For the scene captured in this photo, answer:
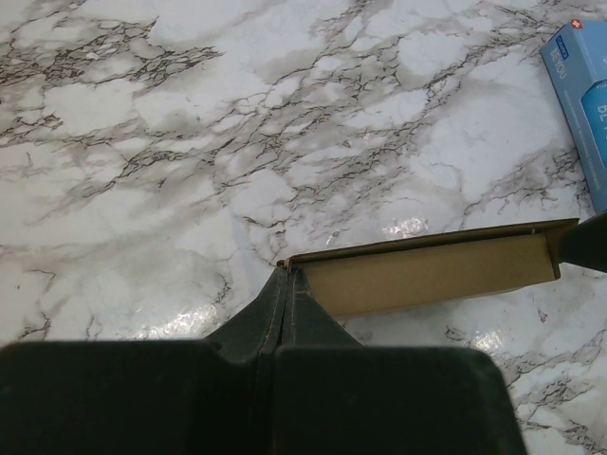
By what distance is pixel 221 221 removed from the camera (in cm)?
24.3

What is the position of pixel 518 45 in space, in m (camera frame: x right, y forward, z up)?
(0.190, 0.328, 0.167)

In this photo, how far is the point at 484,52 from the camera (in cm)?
32.0

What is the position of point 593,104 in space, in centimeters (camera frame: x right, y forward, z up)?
(22.7, 29.1, 10.1)

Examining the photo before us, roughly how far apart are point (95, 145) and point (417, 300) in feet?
0.74

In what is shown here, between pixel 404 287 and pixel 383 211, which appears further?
pixel 383 211

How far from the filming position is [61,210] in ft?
0.76

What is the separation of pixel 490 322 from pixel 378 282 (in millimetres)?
138

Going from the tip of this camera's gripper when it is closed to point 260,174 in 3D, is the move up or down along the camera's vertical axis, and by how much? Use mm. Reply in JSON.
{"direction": "up", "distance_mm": 58}

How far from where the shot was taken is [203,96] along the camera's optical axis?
0.27 meters

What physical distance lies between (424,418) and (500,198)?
0.943 ft

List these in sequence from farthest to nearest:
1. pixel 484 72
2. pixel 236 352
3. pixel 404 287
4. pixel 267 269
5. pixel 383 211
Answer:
pixel 484 72
pixel 383 211
pixel 267 269
pixel 404 287
pixel 236 352

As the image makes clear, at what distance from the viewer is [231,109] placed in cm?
26.8

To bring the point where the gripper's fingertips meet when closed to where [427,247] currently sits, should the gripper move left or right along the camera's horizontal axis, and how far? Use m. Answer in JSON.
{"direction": "right", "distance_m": 0.059}

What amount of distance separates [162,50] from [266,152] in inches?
4.43

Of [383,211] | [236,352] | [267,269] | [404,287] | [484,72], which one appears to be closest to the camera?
[236,352]

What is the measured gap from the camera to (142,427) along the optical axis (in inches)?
1.14

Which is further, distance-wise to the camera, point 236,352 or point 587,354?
point 587,354

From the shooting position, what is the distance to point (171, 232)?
0.24 m

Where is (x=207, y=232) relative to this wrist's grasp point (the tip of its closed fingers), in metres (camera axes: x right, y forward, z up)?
(-0.057, 0.090, 0.018)

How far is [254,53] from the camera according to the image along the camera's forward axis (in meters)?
0.28

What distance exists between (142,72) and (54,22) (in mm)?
76

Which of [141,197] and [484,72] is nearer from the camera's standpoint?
[141,197]

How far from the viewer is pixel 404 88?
0.30 metres

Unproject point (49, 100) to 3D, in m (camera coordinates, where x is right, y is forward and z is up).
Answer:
(-0.175, 0.251, 0.090)

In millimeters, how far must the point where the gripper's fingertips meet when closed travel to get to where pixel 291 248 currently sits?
96

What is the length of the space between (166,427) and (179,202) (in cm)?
22.7
